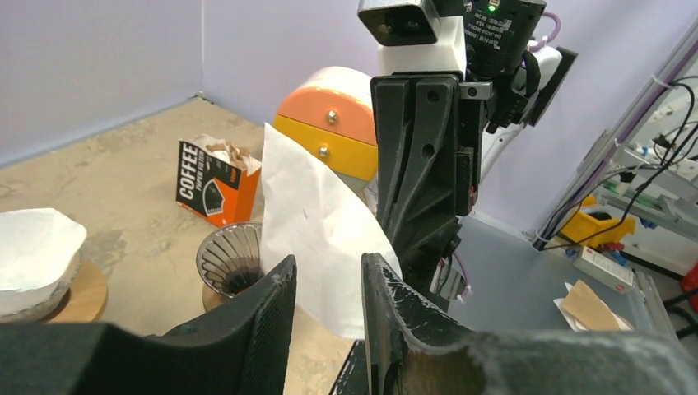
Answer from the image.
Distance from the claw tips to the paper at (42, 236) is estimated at 33.8 cm.
